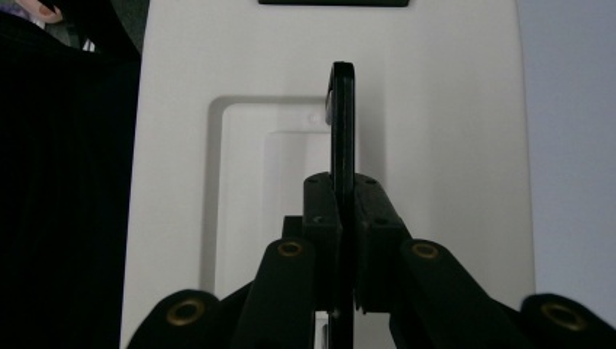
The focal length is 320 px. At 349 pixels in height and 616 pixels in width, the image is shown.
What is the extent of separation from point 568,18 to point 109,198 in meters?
0.510

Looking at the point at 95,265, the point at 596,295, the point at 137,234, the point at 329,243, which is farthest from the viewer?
the point at 95,265

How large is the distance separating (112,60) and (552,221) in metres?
0.547

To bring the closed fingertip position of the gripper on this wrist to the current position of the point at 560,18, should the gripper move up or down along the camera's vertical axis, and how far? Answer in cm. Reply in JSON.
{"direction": "up", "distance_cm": 16.2}

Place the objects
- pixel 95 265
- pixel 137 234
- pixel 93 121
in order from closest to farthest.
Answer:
pixel 137 234 < pixel 95 265 < pixel 93 121

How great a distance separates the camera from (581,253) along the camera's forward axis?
28.0 centimetres

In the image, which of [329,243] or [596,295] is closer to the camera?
[329,243]

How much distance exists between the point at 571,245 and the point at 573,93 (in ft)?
0.470

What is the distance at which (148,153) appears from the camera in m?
0.169

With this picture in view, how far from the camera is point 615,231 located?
281 millimetres

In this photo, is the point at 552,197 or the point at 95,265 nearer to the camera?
the point at 552,197

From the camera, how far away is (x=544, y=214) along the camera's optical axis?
28.7 cm

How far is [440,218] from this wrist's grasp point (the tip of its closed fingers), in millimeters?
73

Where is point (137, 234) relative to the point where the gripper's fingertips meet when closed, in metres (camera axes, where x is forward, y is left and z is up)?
(0.054, 0.099, -0.026)

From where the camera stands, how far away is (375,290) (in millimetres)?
76

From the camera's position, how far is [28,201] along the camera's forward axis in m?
0.318

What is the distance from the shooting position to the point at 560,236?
0.930 feet

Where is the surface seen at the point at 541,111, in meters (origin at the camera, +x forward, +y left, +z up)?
(0.301, -0.224, 0.060)

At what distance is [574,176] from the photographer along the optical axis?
0.951 feet

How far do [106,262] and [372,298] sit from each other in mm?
348

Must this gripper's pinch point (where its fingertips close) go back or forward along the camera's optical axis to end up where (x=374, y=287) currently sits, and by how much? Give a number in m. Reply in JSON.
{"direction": "back", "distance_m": 0.037}

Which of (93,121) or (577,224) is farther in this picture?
(93,121)

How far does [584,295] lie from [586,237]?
0.166ft

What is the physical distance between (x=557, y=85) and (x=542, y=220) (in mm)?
132

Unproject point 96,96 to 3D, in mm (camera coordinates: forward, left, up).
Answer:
(381, 256, 94)

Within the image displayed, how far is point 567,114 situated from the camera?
0.298 metres

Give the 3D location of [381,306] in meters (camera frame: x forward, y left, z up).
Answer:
(0.076, -0.018, -0.032)
